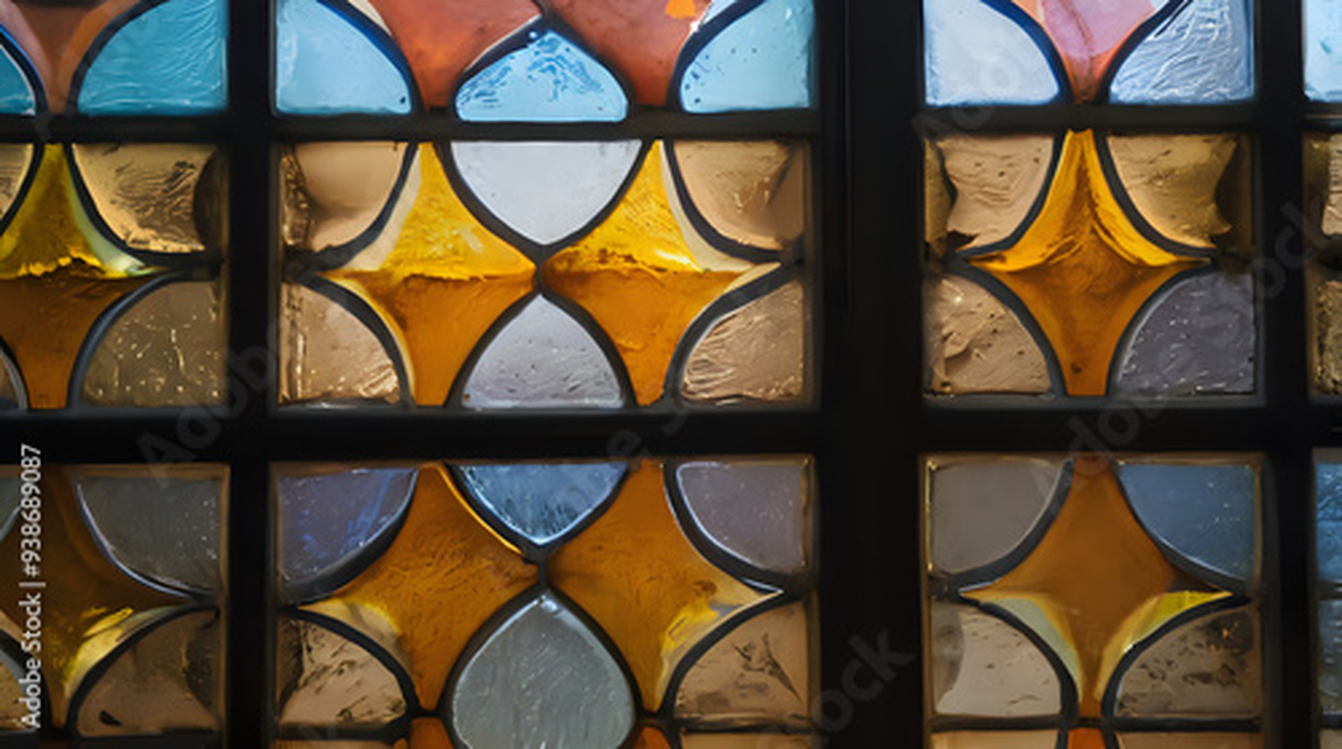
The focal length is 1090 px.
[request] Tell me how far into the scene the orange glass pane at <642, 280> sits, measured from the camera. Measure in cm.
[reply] roughly 61.4 cm
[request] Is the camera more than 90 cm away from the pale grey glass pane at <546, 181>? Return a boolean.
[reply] false
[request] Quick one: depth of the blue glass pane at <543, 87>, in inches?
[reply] roughly 24.1 in
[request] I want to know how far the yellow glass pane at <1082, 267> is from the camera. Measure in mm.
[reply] roughly 621 mm
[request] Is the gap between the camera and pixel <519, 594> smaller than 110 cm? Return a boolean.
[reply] true
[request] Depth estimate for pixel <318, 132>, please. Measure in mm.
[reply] roughly 606 mm
